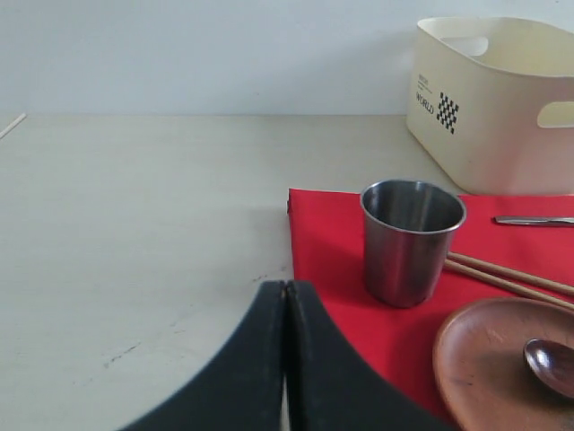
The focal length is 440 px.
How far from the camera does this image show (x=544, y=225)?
427 mm

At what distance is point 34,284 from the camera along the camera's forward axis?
0.369 m

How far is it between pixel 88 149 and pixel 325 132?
314 mm

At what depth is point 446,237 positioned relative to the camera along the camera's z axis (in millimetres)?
304

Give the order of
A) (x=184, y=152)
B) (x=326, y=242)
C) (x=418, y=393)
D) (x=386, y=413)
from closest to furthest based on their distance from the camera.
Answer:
(x=386, y=413)
(x=418, y=393)
(x=326, y=242)
(x=184, y=152)

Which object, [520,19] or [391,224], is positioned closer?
[391,224]

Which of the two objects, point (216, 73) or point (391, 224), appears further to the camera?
point (216, 73)

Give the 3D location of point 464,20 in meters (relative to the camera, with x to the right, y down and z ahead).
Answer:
(0.236, -0.231, 0.589)

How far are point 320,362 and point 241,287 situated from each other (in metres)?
0.294

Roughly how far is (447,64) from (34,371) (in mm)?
477

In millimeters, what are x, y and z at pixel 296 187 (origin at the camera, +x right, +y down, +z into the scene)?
(13, -9, 498)

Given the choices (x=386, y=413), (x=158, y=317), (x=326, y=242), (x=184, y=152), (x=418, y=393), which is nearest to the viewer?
(x=386, y=413)

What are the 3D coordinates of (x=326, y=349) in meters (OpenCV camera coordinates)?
(0.008, 0.029, 0.082)

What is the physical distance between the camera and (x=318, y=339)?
0.280 feet

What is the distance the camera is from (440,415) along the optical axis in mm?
269

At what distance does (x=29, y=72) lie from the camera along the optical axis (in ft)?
2.038

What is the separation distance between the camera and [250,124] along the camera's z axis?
0.637 metres

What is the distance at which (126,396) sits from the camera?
28.6cm

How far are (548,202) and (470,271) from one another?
16.0 cm

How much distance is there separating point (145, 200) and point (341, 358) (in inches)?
16.77

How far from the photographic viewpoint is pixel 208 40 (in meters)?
0.604

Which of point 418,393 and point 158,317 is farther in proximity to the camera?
point 158,317

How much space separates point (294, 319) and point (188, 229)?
350 millimetres
